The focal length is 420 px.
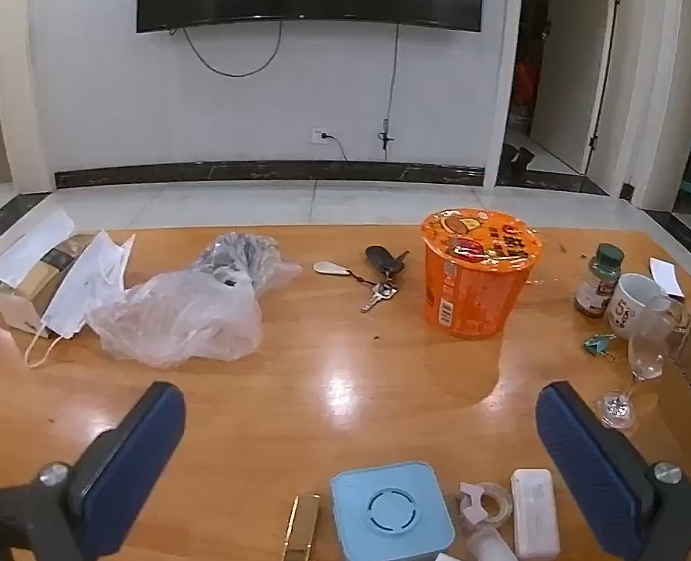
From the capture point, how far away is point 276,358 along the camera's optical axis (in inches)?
16.91

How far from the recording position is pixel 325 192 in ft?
6.324

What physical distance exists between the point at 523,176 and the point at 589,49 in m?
1.057

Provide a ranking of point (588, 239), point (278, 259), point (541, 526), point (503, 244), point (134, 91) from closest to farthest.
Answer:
point (541, 526)
point (503, 244)
point (278, 259)
point (588, 239)
point (134, 91)

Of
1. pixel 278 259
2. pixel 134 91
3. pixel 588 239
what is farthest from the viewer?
pixel 134 91

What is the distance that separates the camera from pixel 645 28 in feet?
4.989

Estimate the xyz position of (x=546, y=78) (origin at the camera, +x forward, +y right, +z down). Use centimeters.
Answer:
(262.0, 152.0, -152.7)

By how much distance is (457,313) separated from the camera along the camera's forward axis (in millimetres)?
443

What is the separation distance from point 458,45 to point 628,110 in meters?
1.143

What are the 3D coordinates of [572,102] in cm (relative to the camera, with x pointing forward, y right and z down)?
(236.4, 155.7, -121.4)

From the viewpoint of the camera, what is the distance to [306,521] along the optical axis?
0.880 feet

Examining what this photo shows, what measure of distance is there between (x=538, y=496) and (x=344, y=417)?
187 mm

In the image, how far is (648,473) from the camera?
0.204ft

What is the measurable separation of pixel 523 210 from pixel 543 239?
134.0 cm

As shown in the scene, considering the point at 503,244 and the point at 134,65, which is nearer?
the point at 503,244

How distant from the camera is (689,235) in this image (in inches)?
69.93

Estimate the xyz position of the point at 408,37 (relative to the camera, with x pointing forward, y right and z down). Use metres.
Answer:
(1.638, 0.280, -1.097)

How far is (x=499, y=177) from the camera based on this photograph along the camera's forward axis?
2.150 m

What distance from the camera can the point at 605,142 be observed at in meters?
2.132

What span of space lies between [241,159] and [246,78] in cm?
41.2

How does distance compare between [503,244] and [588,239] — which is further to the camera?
[588,239]

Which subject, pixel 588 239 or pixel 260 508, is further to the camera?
pixel 588 239

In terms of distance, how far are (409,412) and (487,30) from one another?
1.889m
